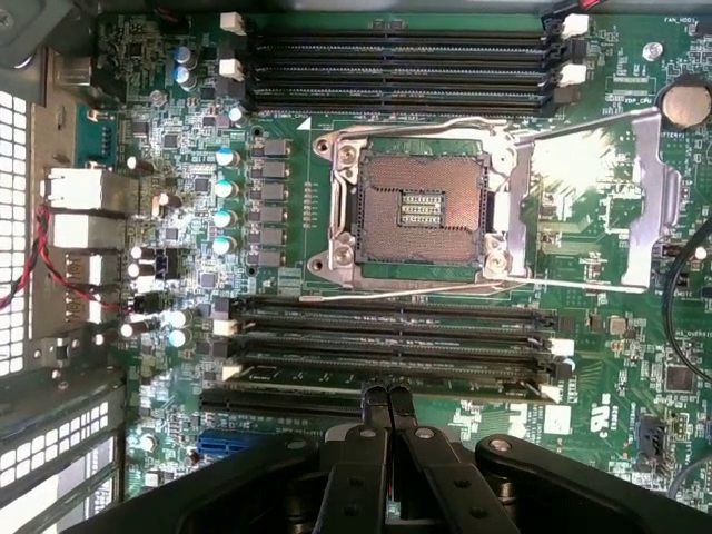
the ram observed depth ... 20 cm
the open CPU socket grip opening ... 8 cm
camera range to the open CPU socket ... 20 cm
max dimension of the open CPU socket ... 13 cm
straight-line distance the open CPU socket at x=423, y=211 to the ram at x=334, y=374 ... 9 cm
